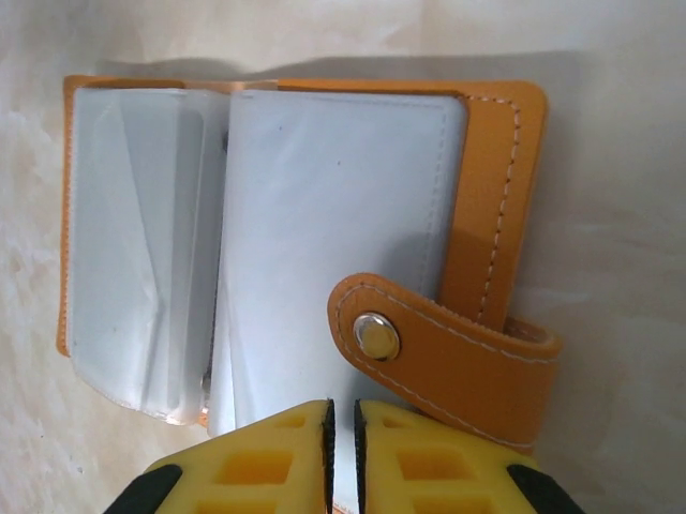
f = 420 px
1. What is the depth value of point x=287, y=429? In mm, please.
75
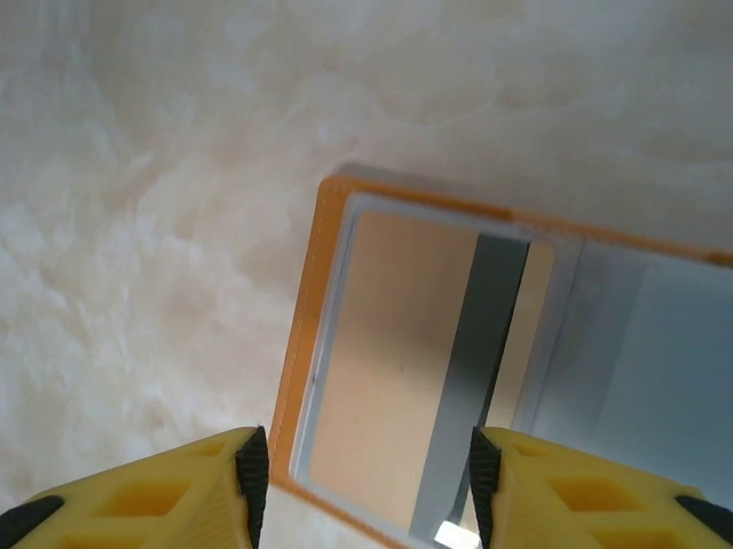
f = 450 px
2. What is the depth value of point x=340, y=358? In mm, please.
137
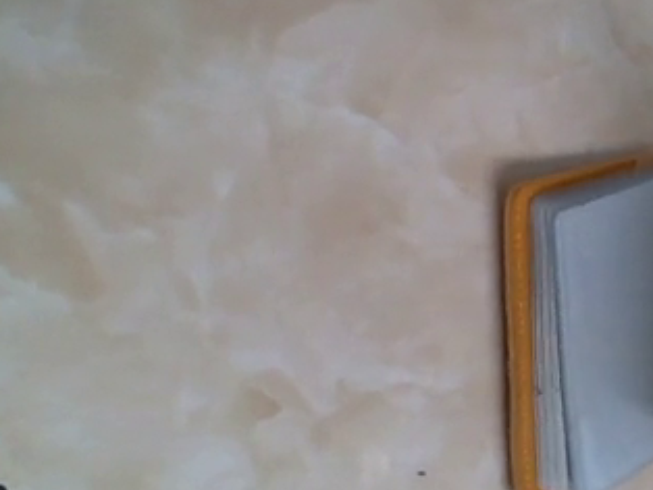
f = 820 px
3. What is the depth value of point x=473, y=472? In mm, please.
245
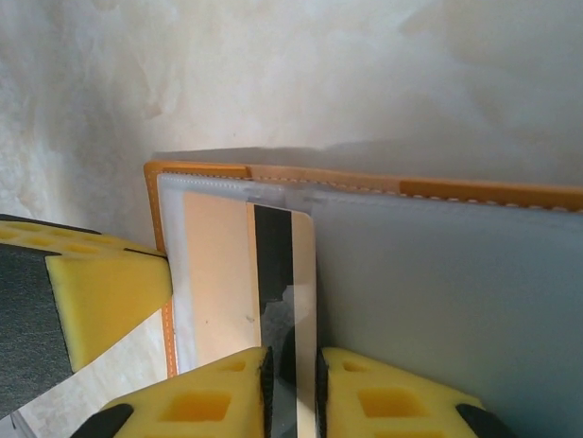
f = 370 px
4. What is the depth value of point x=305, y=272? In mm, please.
85
